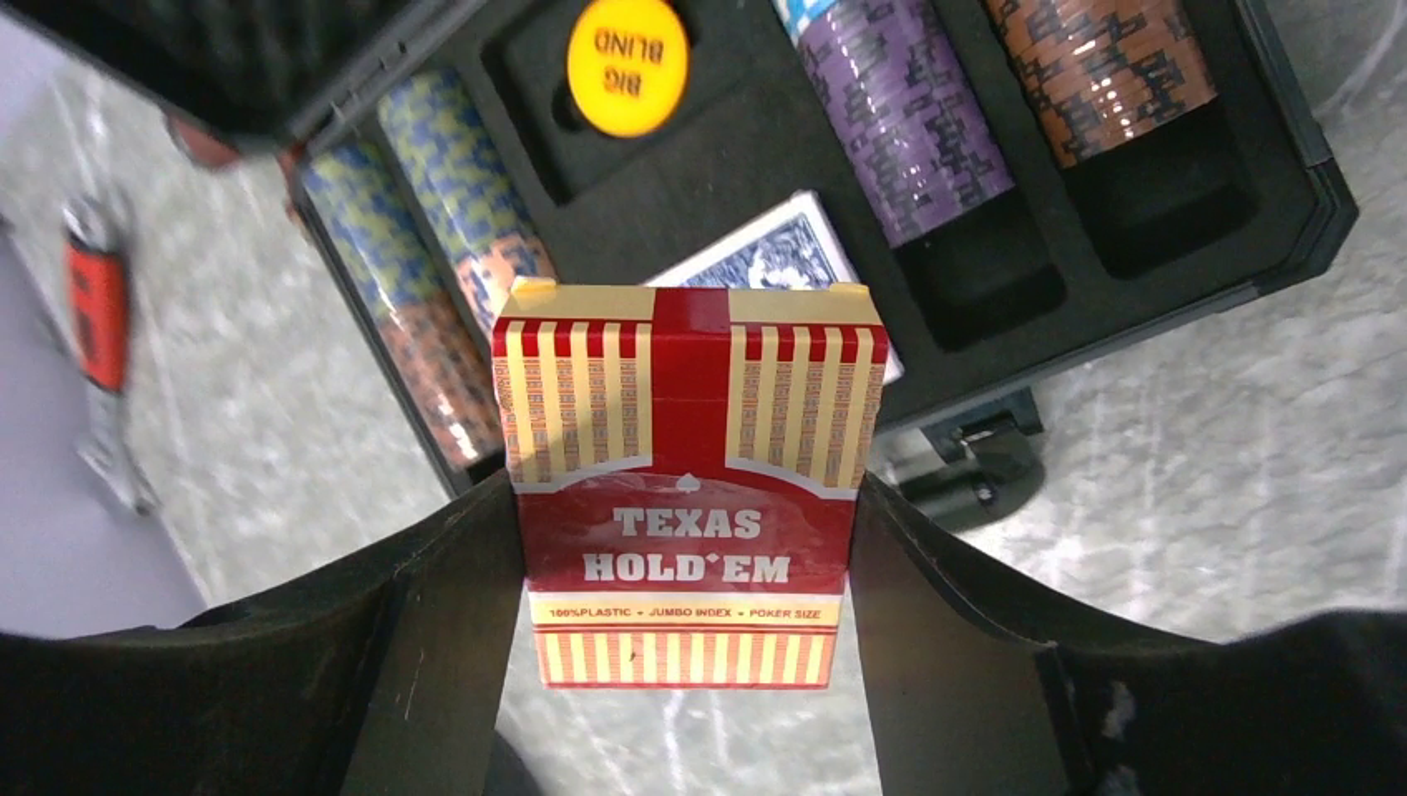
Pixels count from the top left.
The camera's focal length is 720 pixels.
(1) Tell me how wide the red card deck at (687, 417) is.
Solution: 6.2 cm
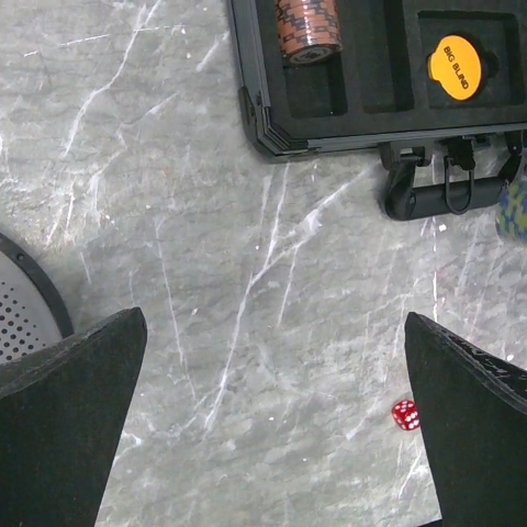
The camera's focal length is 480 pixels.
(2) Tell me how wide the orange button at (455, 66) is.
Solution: 4.7 cm
